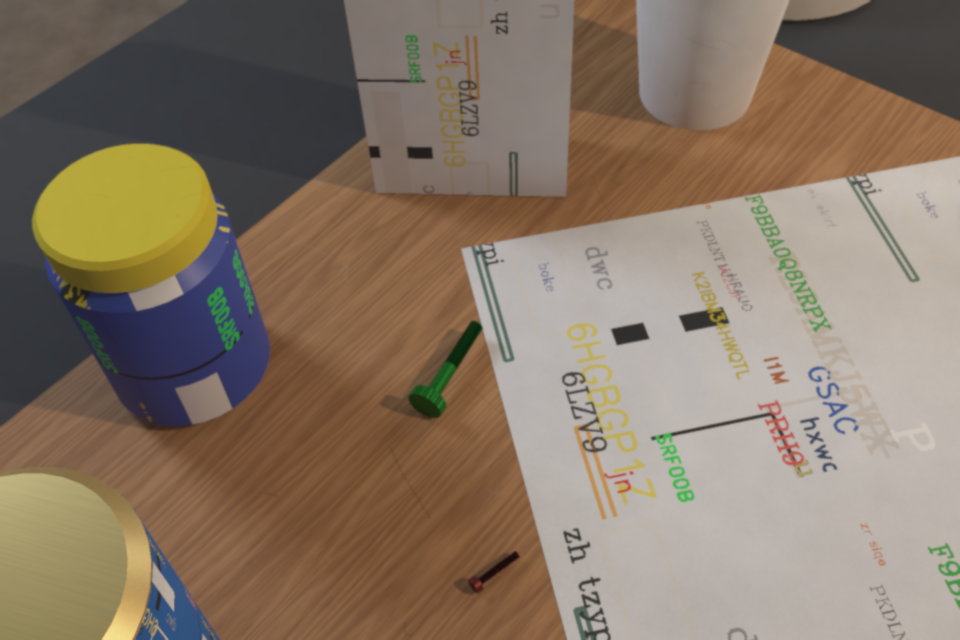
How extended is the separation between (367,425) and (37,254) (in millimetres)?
179

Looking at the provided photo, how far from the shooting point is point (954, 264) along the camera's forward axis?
0.427m

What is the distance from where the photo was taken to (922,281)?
422 mm

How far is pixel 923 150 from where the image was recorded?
18.46 inches

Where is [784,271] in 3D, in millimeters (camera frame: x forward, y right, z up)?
(428, 128, 20)

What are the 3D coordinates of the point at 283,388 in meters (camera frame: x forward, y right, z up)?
(0.401, -0.077, -0.027)

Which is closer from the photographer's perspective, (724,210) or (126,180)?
(126,180)

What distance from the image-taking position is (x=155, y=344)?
1.133ft

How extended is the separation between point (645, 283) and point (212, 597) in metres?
0.210

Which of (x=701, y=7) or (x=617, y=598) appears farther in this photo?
(x=701, y=7)

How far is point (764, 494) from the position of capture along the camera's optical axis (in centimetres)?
36.5

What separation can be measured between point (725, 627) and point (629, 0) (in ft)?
1.129

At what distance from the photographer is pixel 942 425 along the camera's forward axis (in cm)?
38.0

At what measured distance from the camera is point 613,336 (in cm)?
41.1

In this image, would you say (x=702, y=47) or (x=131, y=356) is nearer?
(x=131, y=356)

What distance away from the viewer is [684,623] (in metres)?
0.338

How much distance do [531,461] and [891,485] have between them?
129 millimetres

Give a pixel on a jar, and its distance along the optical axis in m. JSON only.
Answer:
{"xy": [154, 282], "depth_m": 0.327}
